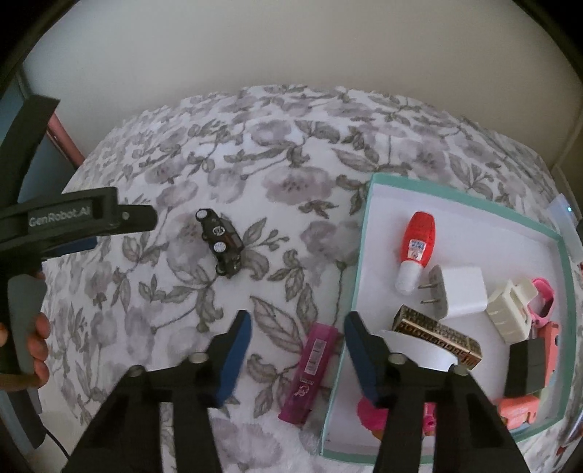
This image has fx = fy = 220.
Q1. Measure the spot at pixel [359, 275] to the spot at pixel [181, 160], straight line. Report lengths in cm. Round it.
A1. Around 28 cm

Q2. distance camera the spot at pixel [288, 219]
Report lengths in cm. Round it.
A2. Around 21 cm

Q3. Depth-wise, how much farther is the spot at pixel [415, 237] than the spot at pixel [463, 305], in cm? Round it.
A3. Around 4 cm

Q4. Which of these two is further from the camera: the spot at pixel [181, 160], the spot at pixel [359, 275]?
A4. The spot at pixel [181, 160]

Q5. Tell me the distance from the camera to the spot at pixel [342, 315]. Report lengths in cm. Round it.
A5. Around 17 cm

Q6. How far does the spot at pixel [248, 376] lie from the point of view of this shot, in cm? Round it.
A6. Around 16 cm

